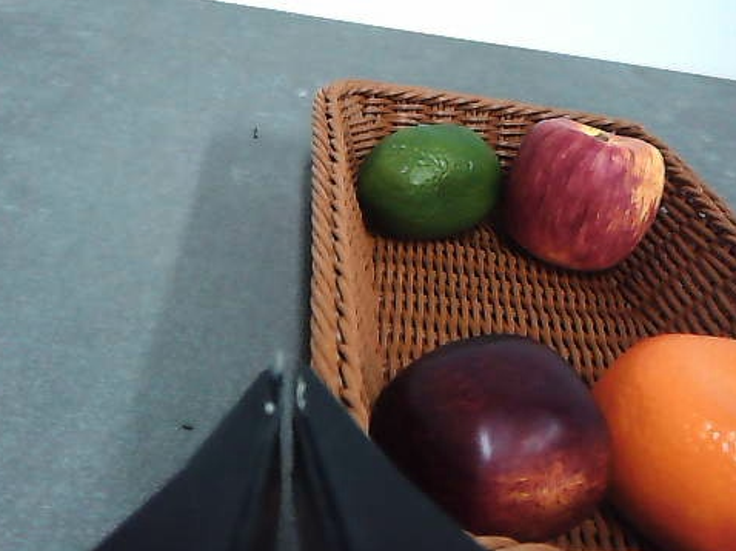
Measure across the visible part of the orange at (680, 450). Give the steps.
Actual size: about 6.9 cm
Edges: (680, 334), (680, 550)
Size in pixels = 550 - 334 = 216 px
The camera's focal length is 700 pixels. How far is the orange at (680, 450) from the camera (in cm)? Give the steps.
Distance from the camera = focal length * actual size / size in pixels = 700 * 6.9 / 216 = 22.4 cm
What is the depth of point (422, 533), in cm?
7.6
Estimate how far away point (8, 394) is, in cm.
26.0
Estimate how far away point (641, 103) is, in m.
0.637
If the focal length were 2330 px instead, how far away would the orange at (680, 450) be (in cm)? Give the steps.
Distance from the camera = focal length * actual size / size in pixels = 2330 * 6.9 / 216 = 74.4 cm
